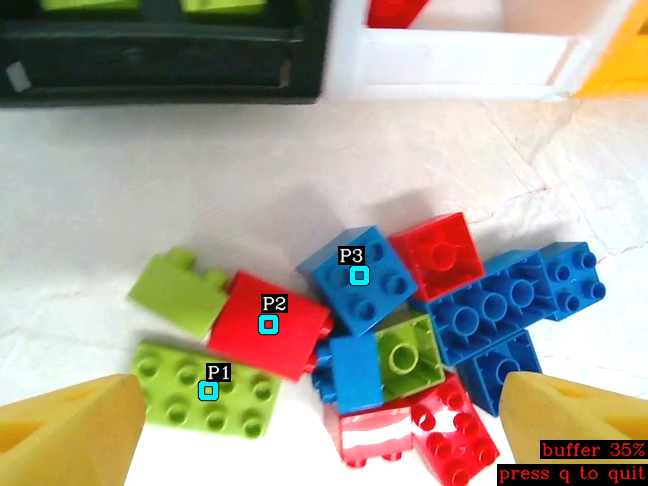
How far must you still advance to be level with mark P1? ~2.2 inches
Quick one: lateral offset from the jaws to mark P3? Right: 0.6 inches
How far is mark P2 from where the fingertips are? ~2.5 inches
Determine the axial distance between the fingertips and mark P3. ~2.5 inches
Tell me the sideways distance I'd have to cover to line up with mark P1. Left: 1.9 inches
